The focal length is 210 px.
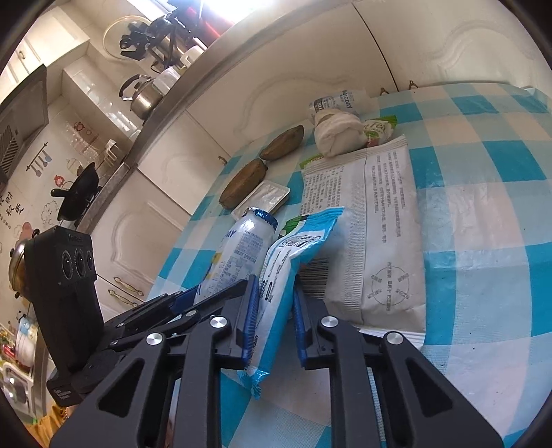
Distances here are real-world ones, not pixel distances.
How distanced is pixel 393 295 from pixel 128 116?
1279 millimetres

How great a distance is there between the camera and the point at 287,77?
292 mm

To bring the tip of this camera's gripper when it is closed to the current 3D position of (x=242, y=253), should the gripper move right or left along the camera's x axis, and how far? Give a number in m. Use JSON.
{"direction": "left", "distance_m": 0.027}

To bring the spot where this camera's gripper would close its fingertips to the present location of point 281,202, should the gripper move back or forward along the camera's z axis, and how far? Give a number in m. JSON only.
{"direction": "forward", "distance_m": 0.091}

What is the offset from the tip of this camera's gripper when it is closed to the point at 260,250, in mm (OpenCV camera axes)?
(-14, -20, 28)

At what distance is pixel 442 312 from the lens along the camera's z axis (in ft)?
0.269

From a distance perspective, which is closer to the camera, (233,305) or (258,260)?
(233,305)

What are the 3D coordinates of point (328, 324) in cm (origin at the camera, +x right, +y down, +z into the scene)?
(1.9, 3.7, 7.4)

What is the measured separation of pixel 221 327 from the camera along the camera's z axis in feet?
0.238

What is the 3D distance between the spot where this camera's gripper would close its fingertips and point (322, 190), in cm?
7.8

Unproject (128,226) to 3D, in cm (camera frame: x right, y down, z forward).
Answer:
(-53.7, -0.6, 62.9)

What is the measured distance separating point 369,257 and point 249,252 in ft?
0.277

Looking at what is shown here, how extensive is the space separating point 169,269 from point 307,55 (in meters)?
0.400

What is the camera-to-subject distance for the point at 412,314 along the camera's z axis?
0.087 metres

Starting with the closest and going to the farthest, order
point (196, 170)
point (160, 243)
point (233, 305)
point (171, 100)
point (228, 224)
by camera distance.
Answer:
1. point (233, 305)
2. point (228, 224)
3. point (171, 100)
4. point (196, 170)
5. point (160, 243)

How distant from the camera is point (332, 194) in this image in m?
0.148

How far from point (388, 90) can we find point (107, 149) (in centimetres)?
120.2

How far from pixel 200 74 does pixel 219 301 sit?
383 mm

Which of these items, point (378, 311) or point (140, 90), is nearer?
point (378, 311)

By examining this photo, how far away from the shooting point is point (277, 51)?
0.252m

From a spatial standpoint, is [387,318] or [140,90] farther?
[140,90]

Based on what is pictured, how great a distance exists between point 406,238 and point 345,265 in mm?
39

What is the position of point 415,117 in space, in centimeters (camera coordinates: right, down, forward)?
(16.1, -13.0, 18.6)

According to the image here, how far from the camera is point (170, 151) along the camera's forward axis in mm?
532

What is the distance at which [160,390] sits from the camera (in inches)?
1.76

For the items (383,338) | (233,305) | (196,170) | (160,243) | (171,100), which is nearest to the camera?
(383,338)

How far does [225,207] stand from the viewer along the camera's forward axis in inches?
11.28
